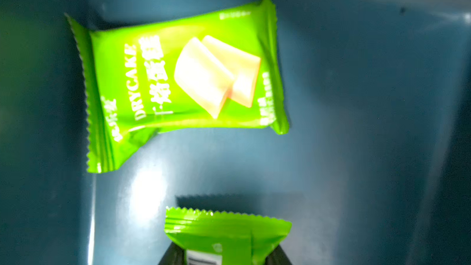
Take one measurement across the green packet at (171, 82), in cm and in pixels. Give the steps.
Actual size ≈ 7.7 cm
Edge pixels: (86, 94), (278, 68)
Size in pixels = √((278 - 86)² + (94 - 68)²) = 194 px
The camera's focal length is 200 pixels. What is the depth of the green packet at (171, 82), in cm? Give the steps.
Depth = focal length · actual size / size in pixels = 200 · 7.7 / 194 = 7.9 cm
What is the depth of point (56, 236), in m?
0.081
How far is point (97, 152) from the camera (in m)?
0.077
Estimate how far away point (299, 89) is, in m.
0.093
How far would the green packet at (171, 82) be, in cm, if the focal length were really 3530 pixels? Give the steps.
Depth = focal length · actual size / size in pixels = 3530 · 7.7 / 194 = 140.1 cm
